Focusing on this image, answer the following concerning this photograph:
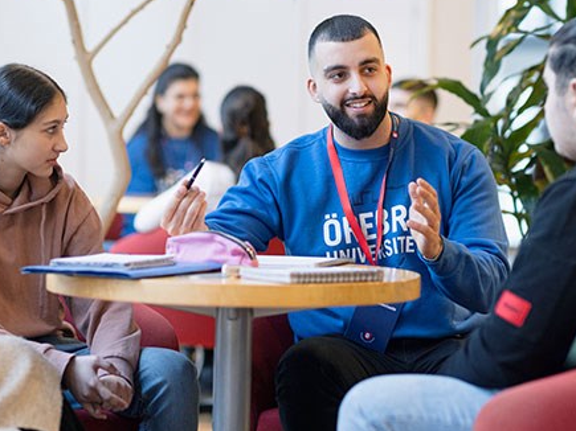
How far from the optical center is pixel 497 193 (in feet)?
10.0

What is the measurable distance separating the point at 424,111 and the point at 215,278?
379cm

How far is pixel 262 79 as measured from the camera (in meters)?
7.62

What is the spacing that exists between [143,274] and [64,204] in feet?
1.97

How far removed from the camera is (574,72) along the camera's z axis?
7.46 ft

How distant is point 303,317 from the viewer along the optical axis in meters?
3.02

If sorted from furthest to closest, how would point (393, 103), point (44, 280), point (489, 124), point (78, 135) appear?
point (78, 135)
point (393, 103)
point (489, 124)
point (44, 280)

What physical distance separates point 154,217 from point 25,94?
2.21 m

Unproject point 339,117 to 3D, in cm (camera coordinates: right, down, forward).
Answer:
(12, -23, 306)

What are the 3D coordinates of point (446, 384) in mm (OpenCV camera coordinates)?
(275, 292, 2254)

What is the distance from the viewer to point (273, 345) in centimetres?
305

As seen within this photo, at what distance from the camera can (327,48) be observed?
3083 mm

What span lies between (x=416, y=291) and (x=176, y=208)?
2.00 feet

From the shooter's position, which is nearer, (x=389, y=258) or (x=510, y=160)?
(x=389, y=258)

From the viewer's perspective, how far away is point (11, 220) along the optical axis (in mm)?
2897

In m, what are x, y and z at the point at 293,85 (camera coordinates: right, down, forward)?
(0.03, -0.77, 7.64)

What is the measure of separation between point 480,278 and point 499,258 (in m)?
0.15

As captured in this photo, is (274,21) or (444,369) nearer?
(444,369)

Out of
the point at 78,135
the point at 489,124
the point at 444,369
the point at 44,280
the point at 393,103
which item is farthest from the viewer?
the point at 78,135

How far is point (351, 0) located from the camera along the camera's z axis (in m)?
7.64

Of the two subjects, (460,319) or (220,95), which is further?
(220,95)

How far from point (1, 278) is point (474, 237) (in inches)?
42.0

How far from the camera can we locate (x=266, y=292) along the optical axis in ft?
7.57
